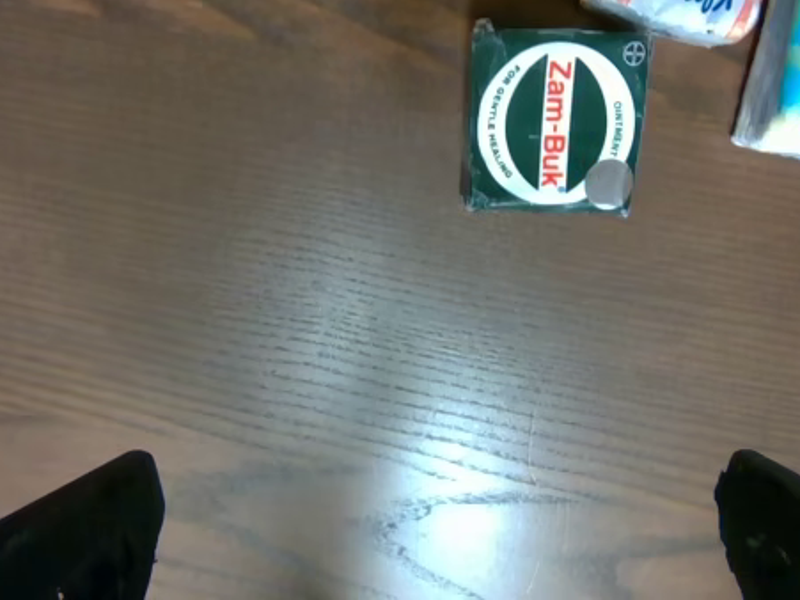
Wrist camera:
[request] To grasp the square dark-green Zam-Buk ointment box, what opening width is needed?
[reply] 6.1cm
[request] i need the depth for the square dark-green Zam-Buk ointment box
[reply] 20.1cm
